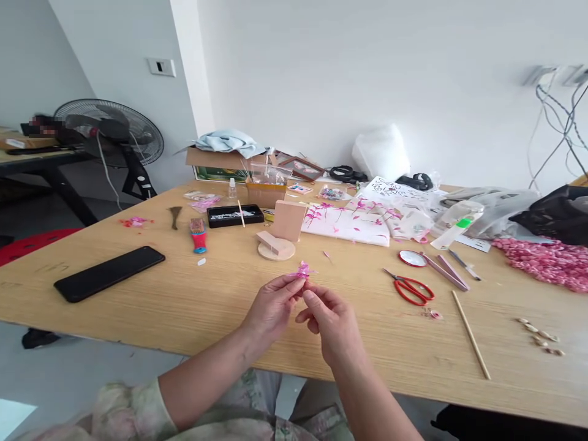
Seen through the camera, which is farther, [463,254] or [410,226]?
[410,226]

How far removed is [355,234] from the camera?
0.564 m

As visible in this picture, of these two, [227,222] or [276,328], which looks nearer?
[276,328]

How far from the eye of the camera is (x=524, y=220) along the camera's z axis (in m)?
0.744

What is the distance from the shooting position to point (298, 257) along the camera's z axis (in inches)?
19.35

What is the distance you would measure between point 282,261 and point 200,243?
218mm

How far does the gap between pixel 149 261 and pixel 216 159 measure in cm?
56.0

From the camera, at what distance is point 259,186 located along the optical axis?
2.095 ft

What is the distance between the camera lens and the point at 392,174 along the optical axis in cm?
104.9

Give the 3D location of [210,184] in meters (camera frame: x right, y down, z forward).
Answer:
(-0.375, -0.212, 0.858)

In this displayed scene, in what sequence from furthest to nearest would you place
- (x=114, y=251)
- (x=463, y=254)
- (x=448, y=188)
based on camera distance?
(x=448, y=188)
(x=463, y=254)
(x=114, y=251)

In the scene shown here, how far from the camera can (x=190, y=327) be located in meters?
0.315

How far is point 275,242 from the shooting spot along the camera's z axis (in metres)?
0.487

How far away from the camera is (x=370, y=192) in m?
0.901

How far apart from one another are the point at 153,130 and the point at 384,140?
1.259m

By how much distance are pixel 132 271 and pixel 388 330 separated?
51.8 cm

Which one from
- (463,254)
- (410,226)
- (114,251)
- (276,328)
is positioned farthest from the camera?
(410,226)

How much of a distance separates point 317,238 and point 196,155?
0.644m

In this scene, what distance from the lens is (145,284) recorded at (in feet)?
1.235

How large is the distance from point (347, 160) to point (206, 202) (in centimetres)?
89.6

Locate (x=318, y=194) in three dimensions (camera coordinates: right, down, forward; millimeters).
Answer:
(109, -159, 868)

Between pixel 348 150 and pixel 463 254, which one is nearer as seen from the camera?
pixel 463 254

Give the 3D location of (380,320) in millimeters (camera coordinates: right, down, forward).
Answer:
(160, 244, 355)
